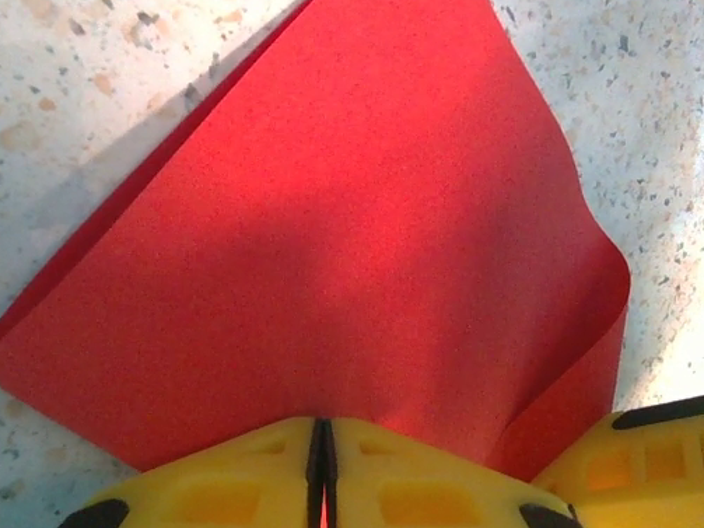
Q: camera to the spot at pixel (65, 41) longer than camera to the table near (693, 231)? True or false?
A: false
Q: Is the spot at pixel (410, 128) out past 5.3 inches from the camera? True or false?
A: false
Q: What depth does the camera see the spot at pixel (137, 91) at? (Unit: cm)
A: 6.8 centimetres
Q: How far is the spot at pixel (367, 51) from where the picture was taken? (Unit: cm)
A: 8.5 centimetres
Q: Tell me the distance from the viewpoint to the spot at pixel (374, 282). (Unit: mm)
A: 94 millimetres
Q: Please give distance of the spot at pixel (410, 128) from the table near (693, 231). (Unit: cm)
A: 11.5 centimetres
